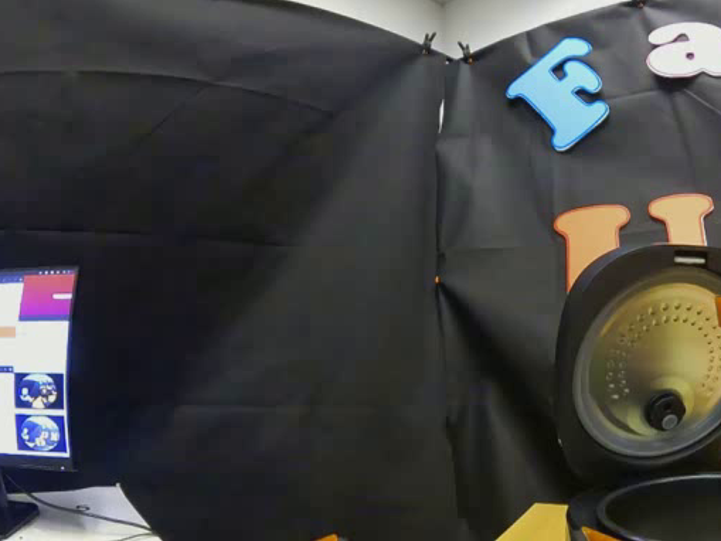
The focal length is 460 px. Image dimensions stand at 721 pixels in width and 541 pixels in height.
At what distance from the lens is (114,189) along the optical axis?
728 millimetres

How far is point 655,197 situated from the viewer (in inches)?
27.93

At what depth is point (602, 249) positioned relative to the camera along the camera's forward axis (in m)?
0.76

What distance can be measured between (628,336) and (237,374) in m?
0.66

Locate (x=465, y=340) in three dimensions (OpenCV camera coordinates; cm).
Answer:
(21.9, 16.6, 92.0)

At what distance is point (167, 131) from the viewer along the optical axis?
0.79m

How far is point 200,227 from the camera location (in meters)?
0.81

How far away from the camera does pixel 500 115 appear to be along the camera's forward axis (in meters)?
1.04

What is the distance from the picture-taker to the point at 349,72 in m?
1.03

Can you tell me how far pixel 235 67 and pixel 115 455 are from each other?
2.858 feet

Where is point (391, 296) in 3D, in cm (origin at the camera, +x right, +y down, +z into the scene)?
(6.5, 6.2, 94.0)

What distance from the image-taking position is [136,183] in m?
0.75

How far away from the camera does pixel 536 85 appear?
38.52 inches

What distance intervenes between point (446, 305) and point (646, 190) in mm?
498

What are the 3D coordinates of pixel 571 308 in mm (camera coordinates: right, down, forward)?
(169, 31, 335)

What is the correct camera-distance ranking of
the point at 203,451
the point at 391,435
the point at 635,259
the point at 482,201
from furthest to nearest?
1. the point at 482,201
2. the point at 391,435
3. the point at 203,451
4. the point at 635,259

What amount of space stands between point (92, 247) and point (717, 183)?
1.10 m

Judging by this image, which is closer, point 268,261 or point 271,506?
point 271,506

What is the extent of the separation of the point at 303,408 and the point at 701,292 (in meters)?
0.70

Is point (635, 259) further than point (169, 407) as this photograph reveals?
No

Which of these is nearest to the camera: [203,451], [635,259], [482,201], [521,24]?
[635,259]

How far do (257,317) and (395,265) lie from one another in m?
0.32

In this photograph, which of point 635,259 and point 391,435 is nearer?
point 635,259
